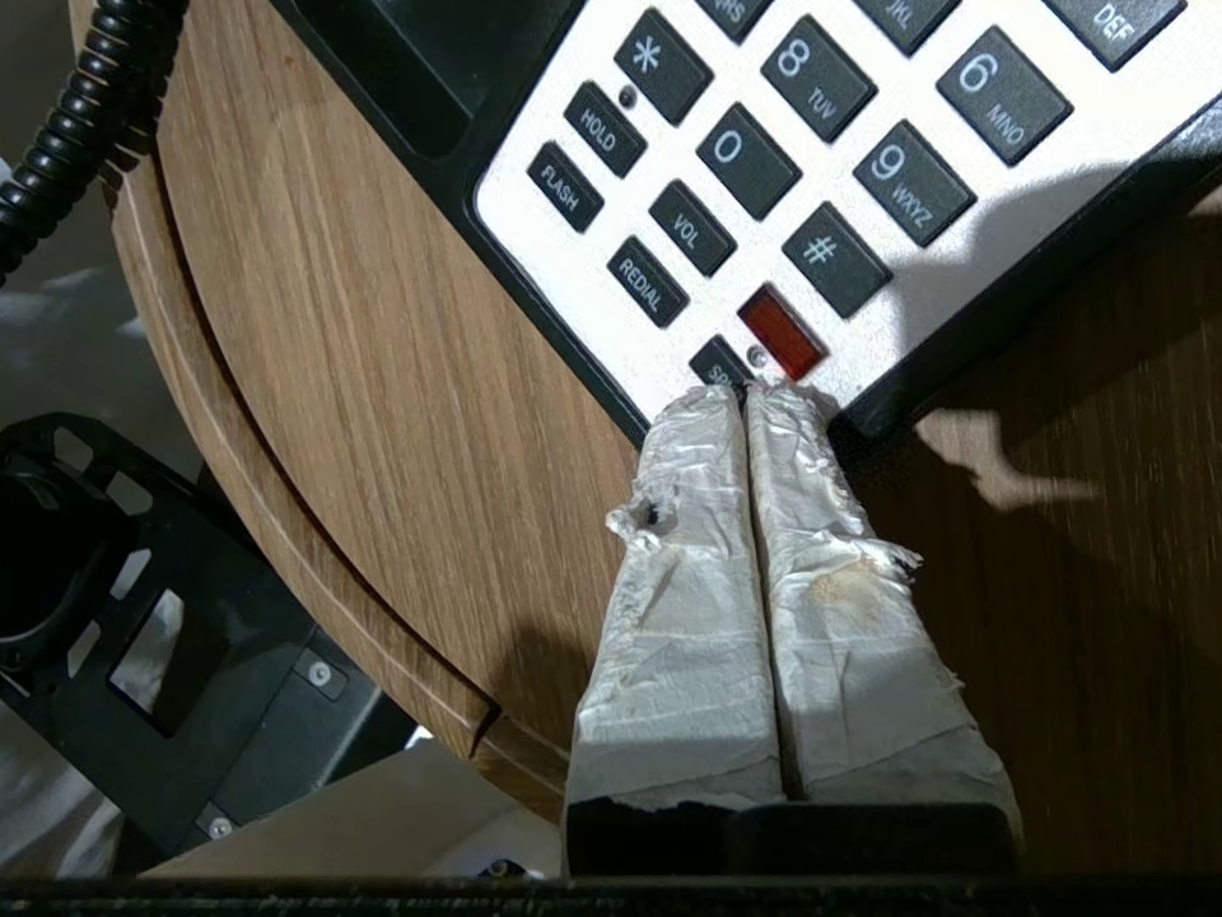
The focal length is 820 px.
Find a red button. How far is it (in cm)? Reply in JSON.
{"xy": [783, 334], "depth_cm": 12.8}
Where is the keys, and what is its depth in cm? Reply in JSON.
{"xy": [819, 80], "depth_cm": 11.3}
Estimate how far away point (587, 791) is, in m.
0.07
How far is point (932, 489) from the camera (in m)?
0.16
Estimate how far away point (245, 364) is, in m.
0.23
